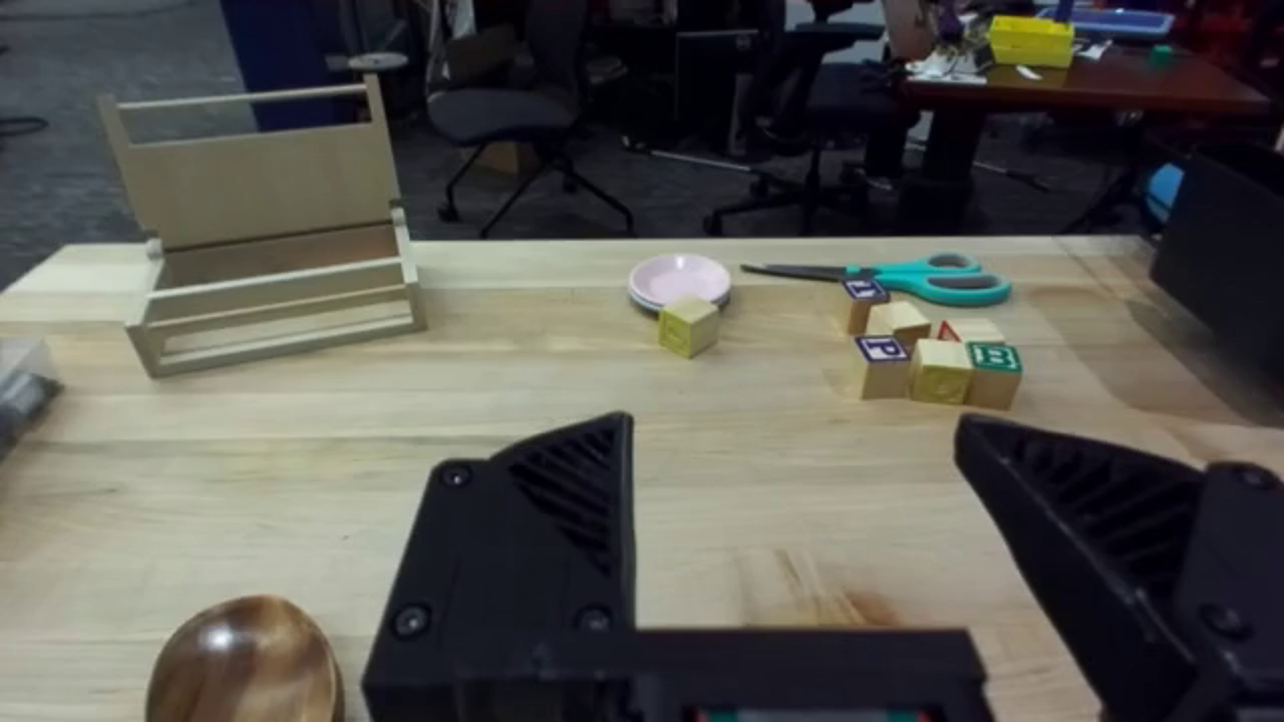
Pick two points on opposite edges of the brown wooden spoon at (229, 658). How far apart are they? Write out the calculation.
True size ≈ 7.1 cm
Edges: (157, 658), (336, 658)
Size in pixels = 336 − 157 = 179 px
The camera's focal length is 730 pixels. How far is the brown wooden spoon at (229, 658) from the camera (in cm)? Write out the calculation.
Depth = focal length × true size ÷ size in pixels = 730 × 7.1 ÷ 179 = 29.0 cm
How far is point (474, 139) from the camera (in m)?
2.264
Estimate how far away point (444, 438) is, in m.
0.446
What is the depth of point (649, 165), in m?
3.217
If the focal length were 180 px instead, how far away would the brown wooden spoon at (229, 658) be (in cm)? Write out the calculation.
Depth = focal length × true size ÷ size in pixels = 180 × 7.1 ÷ 179 = 7.1 cm
